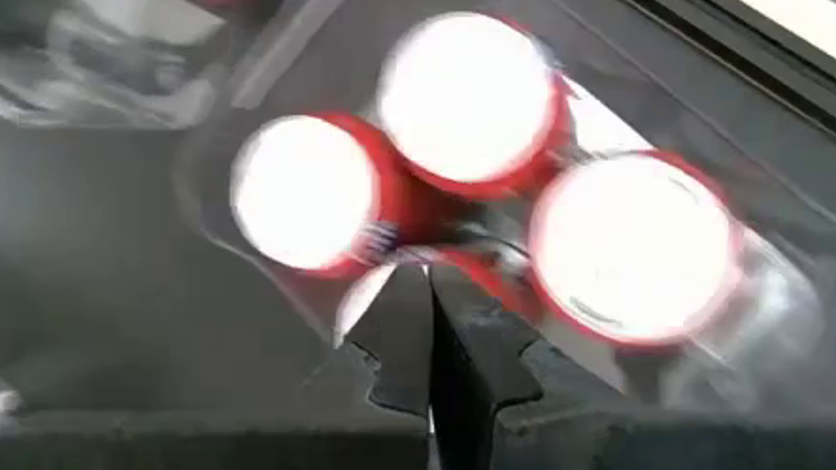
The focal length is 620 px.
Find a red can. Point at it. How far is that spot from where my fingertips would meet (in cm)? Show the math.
Where the fingertips would meet: pixel (421, 293), depth ~ 10.9 cm
Red can: pixel (474, 87), depth ~ 20.1 cm
Ahead = object depth - fingertip depth = 20.1 - 10.9 = 9.2 cm
Right of the fingertips ~ 2.6 cm
Down from the fingertips ~ -5.1 cm
Distance = sqrt(ahead**2 + right**2 + down**2) = sqrt(9.2**2 + 2.6**2 + (-5.1)**2) = 10.8 cm
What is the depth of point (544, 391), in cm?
6.3
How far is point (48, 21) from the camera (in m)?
0.461
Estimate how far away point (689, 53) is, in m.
0.290
